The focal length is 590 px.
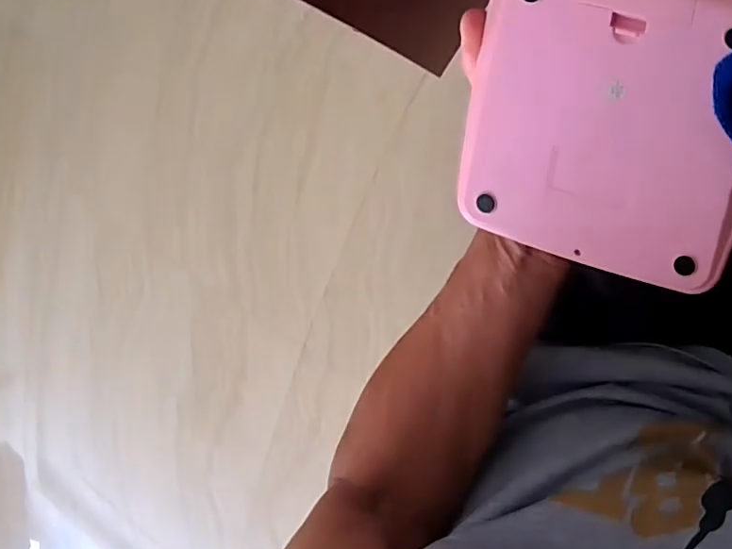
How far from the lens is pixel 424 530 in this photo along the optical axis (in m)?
0.35

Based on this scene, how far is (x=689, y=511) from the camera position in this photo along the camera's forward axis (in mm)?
254

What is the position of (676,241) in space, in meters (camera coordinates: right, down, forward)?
(0.140, -0.017, 0.239)

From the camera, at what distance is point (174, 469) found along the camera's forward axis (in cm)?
123.1

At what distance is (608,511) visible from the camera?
0.920 ft

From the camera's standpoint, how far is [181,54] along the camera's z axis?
3.478ft

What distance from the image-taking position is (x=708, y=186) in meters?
0.22

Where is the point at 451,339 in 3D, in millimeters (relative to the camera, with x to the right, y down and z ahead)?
(49, 38, 332)

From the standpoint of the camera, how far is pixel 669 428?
31.2 centimetres

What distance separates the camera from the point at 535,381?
0.39 m

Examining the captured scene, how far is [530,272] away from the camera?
12.45 inches
